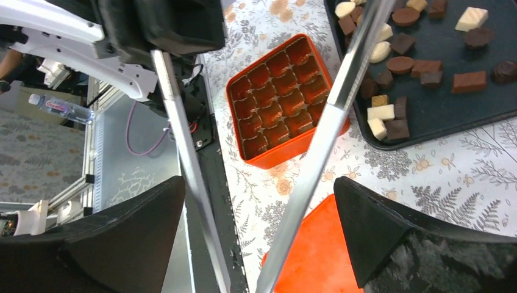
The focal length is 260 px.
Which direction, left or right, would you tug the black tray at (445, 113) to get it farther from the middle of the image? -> right
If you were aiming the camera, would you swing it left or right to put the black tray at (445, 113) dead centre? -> right
